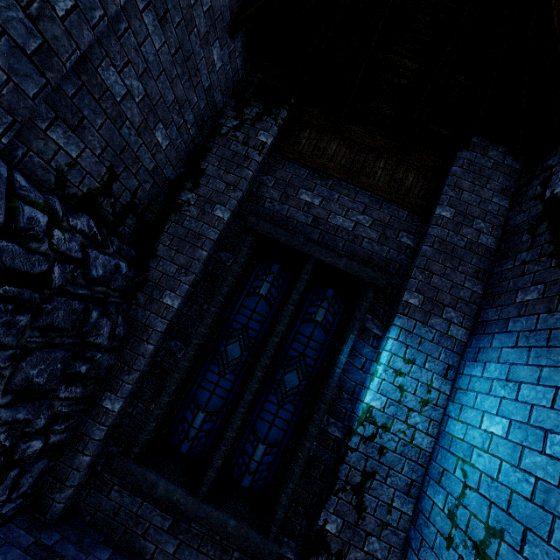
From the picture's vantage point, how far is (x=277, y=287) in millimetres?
4637

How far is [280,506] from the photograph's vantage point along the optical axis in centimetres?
349

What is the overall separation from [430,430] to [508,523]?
1184 millimetres

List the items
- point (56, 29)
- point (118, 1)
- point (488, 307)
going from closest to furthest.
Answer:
1. point (56, 29)
2. point (118, 1)
3. point (488, 307)

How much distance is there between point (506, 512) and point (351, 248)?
3.32m

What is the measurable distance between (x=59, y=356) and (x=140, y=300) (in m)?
1.13

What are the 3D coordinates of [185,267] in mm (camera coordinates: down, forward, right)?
(-183, 4043, -1371)

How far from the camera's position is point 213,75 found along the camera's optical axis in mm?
4227

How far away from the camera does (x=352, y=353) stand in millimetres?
4039

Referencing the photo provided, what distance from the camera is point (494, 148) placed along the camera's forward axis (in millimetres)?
4547

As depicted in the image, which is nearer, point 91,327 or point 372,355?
point 91,327

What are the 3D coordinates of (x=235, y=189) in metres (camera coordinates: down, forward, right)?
(-1.41, 4.35, -0.69)

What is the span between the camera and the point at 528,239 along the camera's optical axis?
12.2 feet

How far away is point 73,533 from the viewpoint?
10.9 ft

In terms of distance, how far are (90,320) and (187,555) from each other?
3.12 meters

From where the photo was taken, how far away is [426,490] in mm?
3453

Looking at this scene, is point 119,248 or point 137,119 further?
point 119,248

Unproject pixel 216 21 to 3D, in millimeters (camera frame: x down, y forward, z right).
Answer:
(-3510, 3801, -861)

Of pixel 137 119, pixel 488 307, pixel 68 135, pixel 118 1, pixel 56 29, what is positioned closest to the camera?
pixel 56 29

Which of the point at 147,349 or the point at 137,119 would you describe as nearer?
the point at 137,119

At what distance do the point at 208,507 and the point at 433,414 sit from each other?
10.0 ft

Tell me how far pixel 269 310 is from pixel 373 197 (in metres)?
2.54

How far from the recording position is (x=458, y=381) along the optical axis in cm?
379
